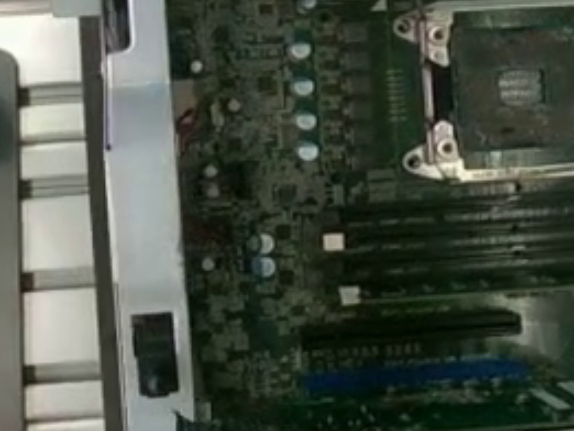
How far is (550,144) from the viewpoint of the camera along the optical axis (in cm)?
37.5

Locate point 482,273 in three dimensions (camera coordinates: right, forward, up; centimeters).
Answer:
(7.9, 37.5, -2.3)

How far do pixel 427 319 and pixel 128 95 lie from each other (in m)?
0.199

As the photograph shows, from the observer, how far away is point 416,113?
0.367 m

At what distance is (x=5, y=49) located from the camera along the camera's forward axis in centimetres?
35.9

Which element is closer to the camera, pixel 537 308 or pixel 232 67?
pixel 232 67

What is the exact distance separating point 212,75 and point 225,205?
0.053m

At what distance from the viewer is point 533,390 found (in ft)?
1.134

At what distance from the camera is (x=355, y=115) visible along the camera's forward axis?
35.7cm

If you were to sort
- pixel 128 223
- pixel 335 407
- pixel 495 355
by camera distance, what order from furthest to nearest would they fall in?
pixel 495 355 > pixel 335 407 > pixel 128 223

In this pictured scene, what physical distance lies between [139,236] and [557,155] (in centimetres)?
22.8

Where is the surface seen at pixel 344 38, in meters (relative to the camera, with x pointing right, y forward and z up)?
(0.023, 0.356, 0.072)

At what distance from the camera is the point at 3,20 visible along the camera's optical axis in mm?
358

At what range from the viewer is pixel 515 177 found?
37.5 cm

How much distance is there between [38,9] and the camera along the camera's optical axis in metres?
0.360

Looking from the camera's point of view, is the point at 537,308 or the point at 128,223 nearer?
the point at 128,223

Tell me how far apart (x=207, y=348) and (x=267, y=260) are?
0.044m

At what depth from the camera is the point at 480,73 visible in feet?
1.211

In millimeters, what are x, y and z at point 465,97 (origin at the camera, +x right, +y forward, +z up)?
(73, 369, 49)

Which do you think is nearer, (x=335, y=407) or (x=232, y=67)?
(x=335, y=407)

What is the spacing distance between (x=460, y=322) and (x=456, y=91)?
95 millimetres

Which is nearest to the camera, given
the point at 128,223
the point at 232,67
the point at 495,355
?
the point at 128,223
